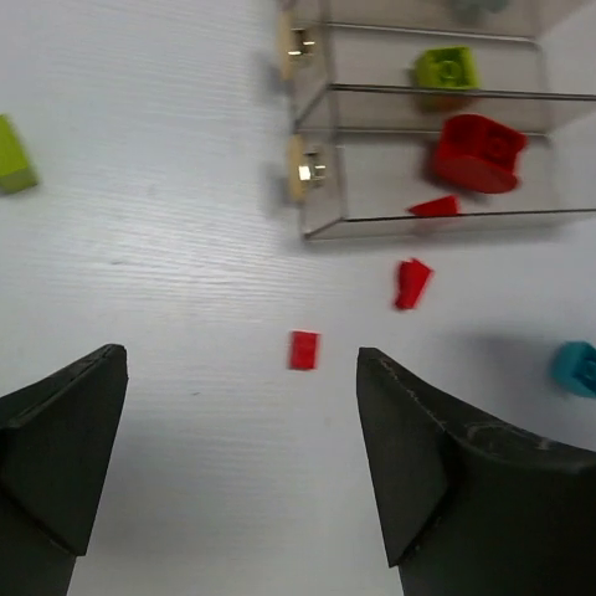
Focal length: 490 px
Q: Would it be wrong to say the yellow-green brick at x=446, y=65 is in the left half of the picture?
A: yes
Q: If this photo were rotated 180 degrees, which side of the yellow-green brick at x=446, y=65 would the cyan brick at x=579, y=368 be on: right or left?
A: left
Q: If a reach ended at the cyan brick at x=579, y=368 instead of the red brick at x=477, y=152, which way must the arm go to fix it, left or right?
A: left
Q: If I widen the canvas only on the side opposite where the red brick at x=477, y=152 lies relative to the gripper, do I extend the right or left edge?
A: left
